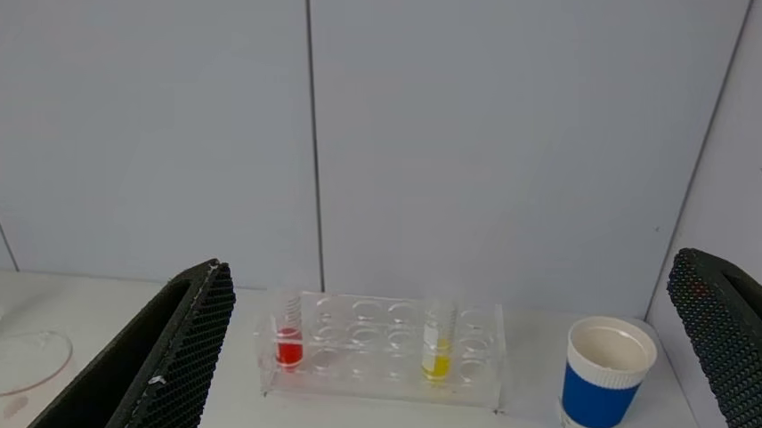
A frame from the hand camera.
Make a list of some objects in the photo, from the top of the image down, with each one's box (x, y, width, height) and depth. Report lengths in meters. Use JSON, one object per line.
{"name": "tube with red liquid", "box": [276, 291, 28, 80], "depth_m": 0.561}
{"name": "clear plastic tube rack", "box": [255, 291, 251, 119], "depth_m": 0.537}
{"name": "tube with yellow liquid", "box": [422, 300, 36, 82], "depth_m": 0.528}

